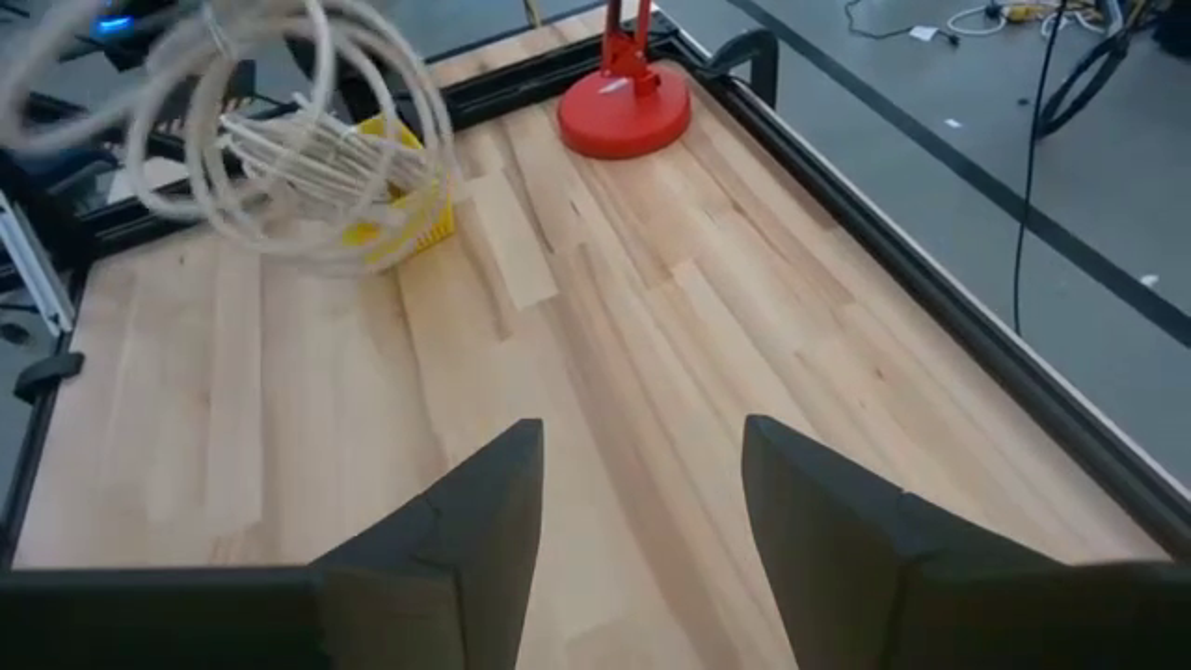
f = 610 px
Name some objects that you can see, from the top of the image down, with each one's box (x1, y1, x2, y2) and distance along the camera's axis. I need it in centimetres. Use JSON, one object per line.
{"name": "red lamp base", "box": [558, 65, 690, 158], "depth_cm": 64.7}
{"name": "yellow plastic basket", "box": [342, 117, 454, 262], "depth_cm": 55.0}

